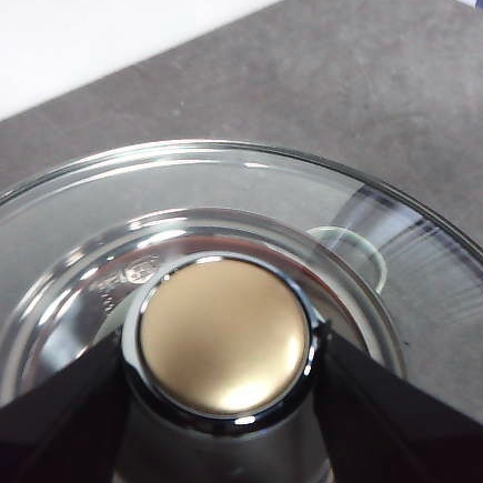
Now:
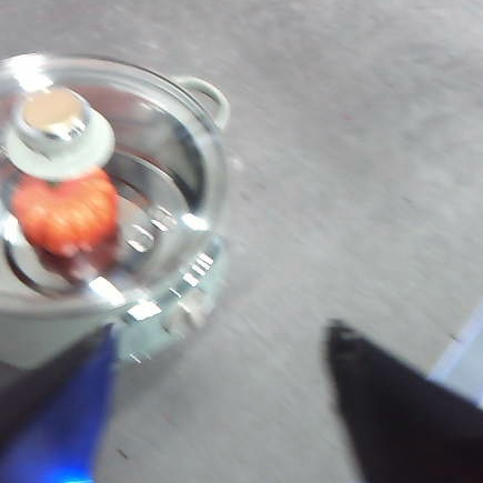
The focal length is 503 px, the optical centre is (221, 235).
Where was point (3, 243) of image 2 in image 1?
hidden
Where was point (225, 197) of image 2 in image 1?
hidden
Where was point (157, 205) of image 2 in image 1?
hidden
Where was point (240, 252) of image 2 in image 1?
hidden
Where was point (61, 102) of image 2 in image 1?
[210, 283]
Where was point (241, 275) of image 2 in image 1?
hidden
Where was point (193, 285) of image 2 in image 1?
out of view
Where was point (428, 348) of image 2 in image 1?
out of view
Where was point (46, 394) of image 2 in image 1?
on the gripper
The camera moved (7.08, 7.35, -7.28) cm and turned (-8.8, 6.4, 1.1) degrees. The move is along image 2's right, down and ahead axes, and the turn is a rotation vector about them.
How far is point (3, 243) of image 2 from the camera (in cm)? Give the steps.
Match in image 1: hidden, so can't triangulate
Estimated depth ≈ 42.4 cm
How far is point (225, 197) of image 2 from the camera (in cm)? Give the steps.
Match in image 1: hidden, so can't triangulate
Estimated depth ≈ 38.1 cm
